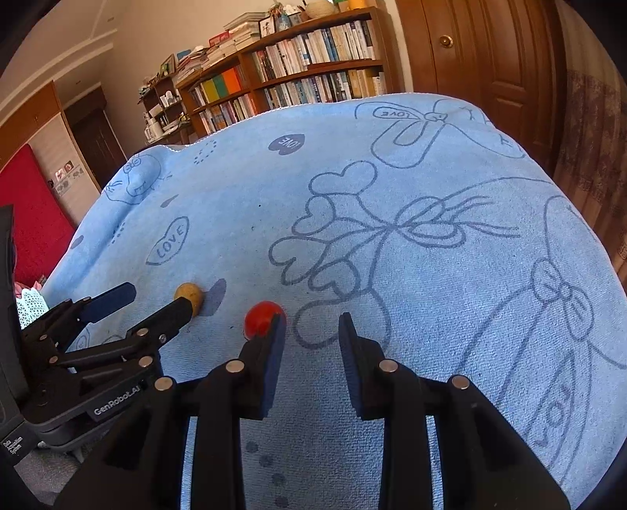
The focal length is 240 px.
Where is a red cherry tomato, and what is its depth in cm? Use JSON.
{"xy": [258, 319], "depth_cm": 14.2}
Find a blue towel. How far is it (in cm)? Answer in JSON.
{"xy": [397, 211], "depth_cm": 19.7}
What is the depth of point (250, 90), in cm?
115.1
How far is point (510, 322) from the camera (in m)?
0.11
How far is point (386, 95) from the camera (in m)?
0.39
